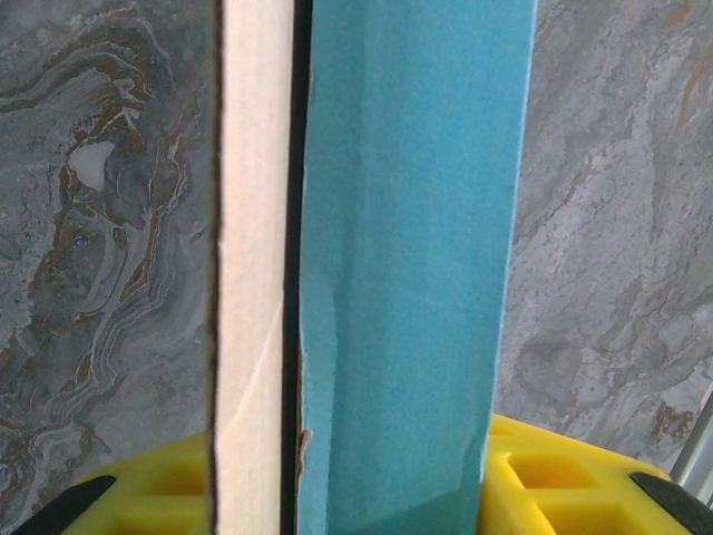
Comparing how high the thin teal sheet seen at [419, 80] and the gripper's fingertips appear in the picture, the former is higher.
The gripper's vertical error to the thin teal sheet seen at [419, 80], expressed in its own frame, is 6.9 cm up.
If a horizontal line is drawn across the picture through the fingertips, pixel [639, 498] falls below it.
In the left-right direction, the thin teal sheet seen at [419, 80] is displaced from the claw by 0.6 cm to the right.
